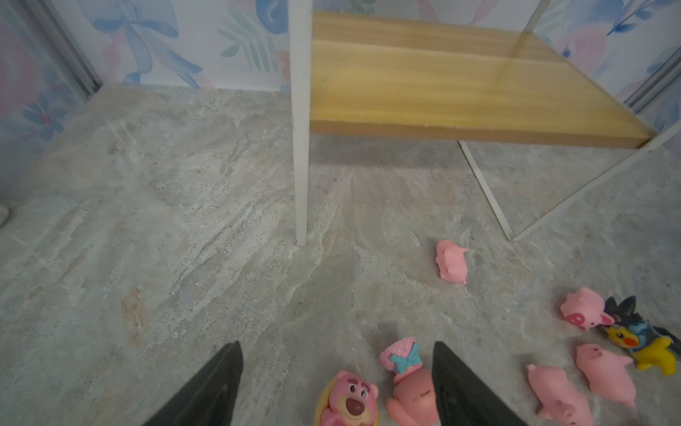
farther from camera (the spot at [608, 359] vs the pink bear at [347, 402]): the spot at [608, 359]
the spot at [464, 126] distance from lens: 177 mm
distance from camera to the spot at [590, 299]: 255 mm
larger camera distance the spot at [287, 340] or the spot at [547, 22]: the spot at [547, 22]
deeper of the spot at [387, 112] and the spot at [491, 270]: the spot at [491, 270]
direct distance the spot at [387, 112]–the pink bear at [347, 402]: 208 mm
